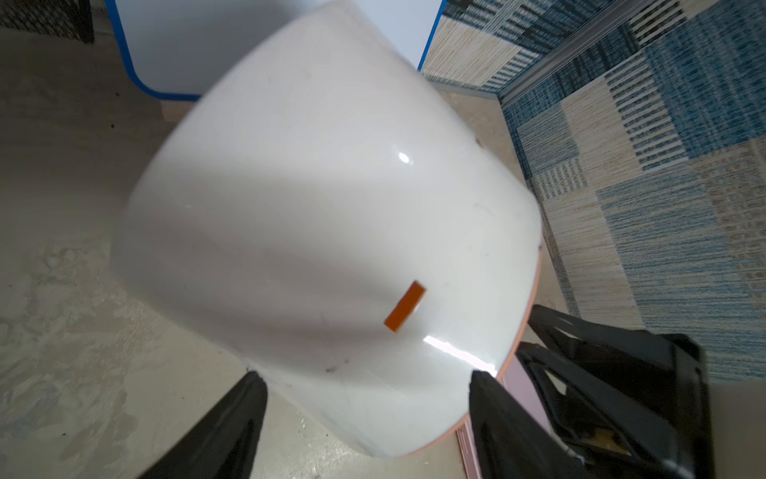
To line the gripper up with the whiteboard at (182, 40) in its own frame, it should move 15.5 cm left and 12.1 cm up.
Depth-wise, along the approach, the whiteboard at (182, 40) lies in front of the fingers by 19.6 cm.
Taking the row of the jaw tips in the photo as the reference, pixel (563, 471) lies below it.
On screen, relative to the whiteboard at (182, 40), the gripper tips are lower.
